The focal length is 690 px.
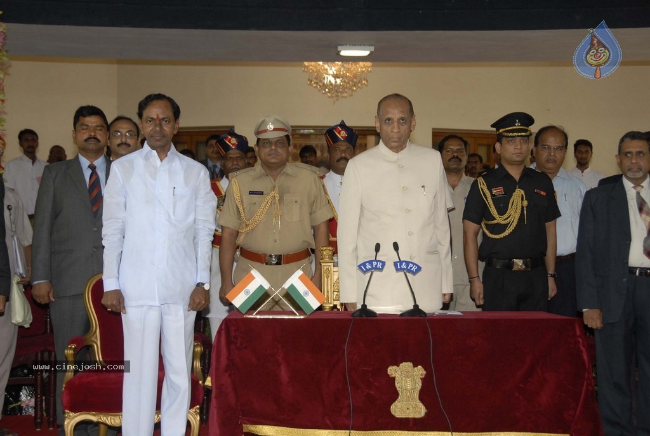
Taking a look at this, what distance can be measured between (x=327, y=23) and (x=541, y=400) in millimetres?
3827

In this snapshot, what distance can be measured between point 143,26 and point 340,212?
3.17 metres

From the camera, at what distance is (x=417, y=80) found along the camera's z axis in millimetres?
11547

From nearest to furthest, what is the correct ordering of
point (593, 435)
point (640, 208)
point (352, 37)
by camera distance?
point (593, 435)
point (640, 208)
point (352, 37)

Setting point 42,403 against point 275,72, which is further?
point 275,72

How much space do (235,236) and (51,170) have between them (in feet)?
4.08

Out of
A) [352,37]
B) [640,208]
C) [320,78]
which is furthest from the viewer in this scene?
[320,78]

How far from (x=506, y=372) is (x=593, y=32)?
3.89 meters

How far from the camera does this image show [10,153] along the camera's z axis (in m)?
10.7

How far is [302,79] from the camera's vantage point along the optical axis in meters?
11.6

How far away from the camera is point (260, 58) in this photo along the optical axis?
282 inches

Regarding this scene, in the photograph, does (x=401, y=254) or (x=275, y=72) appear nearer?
(x=401, y=254)

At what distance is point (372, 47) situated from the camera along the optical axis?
20.8 ft

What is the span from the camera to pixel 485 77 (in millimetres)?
11562

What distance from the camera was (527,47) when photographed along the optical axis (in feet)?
21.6

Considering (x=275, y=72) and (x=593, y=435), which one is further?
(x=275, y=72)

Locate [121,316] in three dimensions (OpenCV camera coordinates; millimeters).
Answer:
(-1147, 555, 3885)

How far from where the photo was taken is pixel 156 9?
5875 mm

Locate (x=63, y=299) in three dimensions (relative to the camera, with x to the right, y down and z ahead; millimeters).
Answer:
(-1647, 512, 4344)

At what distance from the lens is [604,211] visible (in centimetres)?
426

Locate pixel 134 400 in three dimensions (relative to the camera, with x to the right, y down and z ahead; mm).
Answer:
(-962, 922, 3473)

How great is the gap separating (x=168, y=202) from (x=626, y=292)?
270 cm

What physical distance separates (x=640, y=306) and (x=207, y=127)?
28.5 feet
